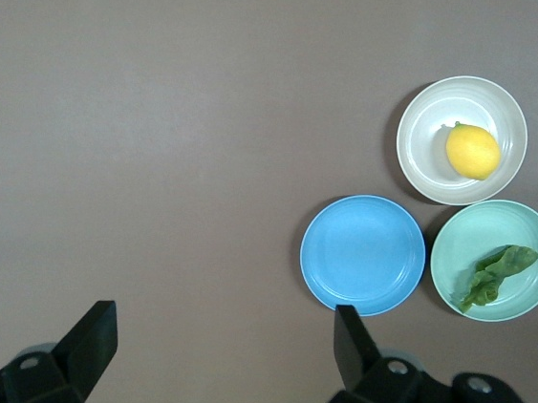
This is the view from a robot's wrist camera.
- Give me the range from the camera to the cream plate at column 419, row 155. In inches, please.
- About 23.0 in.
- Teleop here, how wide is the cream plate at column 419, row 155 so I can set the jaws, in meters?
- Maybe 0.195 m.
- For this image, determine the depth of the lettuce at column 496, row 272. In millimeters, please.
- About 583 mm.
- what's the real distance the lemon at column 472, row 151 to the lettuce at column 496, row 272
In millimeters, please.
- ~208 mm
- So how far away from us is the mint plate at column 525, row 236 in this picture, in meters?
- The mint plate at column 525, row 236 sits about 0.588 m away.
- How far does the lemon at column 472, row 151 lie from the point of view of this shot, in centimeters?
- Roughly 52.9 cm from the viewpoint.
